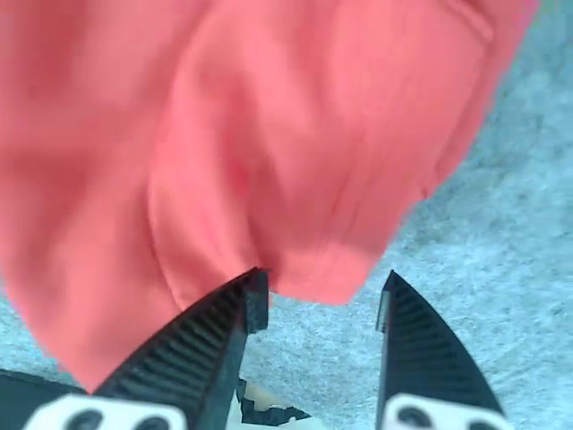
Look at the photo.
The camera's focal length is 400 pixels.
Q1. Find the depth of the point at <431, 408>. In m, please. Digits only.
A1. 0.075

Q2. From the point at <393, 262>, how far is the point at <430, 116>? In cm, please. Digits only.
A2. 5.5

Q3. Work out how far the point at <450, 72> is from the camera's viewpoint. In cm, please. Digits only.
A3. 10.3

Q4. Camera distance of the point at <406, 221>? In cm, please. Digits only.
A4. 13.1

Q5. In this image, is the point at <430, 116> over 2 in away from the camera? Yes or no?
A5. yes

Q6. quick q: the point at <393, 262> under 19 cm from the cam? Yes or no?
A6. yes

